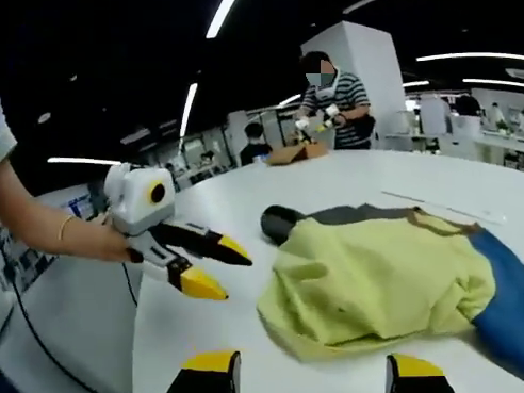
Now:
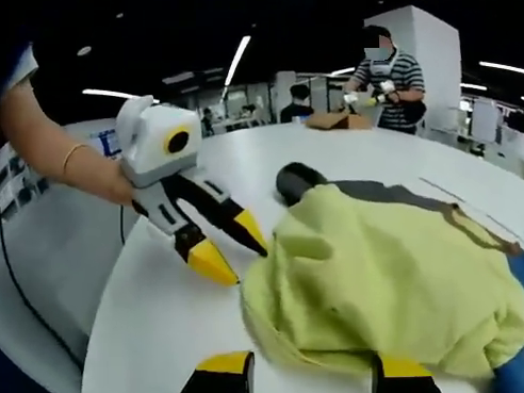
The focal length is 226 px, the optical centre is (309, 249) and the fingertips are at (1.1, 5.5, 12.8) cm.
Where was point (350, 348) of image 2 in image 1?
[359, 335]
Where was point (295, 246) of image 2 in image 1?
[296, 273]
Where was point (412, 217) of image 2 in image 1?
[382, 228]
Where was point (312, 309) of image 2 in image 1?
[324, 314]
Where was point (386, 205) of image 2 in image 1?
[358, 223]
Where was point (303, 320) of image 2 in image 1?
[320, 324]
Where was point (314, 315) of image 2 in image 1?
[327, 319]
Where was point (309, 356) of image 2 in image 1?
[334, 347]
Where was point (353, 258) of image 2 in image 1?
[342, 271]
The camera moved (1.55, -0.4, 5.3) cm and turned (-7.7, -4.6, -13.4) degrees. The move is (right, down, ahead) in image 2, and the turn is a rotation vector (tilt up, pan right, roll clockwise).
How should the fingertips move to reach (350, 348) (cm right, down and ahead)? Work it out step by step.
In image 1: (359, 335)
Lens distortion: small
Without the rotation = (359, 335) rotated by (7.7, 4.6, 13.4) degrees = (358, 314)
Parallax in y = 314 - 348 = -34 px
Pixels from centre = 314 - 249 = 65 px
Depth = (focal length × move down - pixels from centre × move ahead) / parallax = (226 × (-0.4) - 65 × 5.3) / (-34) = (-90.4 - 344.5) / (-34) = -434.9 / (-34) = 12.8 cm
Right of the camera ≈ 2.5 cm
Down from the camera ≈ 6.1 cm
Offset = (right, down, depth) - fingertips = (2.5, 6.1, 12.8) - (1.1, 5.5, 12.8) = (1.4, 0.6, 0.0) cm
Would closing now pinch that exact spot? yes
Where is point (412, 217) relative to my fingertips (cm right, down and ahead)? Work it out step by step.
In image 1: (382, 228)
Lens distortion: small
Without the rotation = (382, 228) rotated by (7.7, 4.6, 13.4) degrees = (411, 217)
Parallax in x = 411 - 412 = -1 px, too small to triangulate
Depth ≈ 26.4 cm
Right of the camera ≈ 13.1 cm
Down from the camera ≈ -4.1 cm
Offset = (right, down, depth) - fingertips = (13.1, -4.1, 26.4) - (1.1, 5.5, 12.8) = (12.0, -9.6, 13.6) cm
Would closing now pinch that exact spot? no
